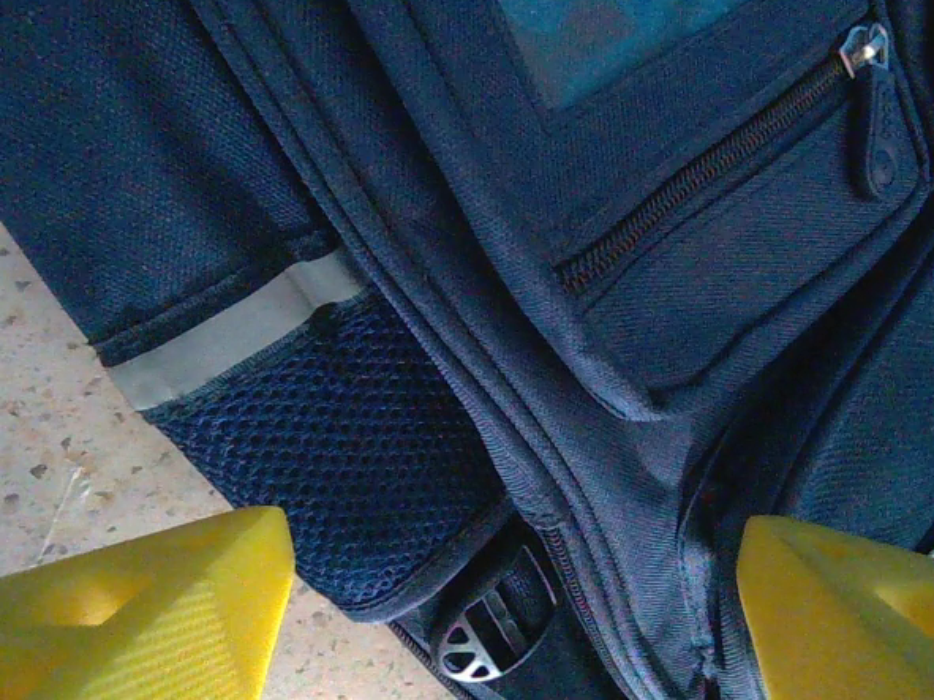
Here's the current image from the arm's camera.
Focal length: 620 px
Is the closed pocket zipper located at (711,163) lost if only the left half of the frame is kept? yes
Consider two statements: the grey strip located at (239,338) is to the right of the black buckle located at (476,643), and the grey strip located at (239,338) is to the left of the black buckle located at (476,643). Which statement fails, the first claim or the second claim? the first claim
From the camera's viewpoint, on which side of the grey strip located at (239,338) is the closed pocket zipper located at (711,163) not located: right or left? left
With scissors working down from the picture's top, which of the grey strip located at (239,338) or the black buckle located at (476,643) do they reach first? the grey strip
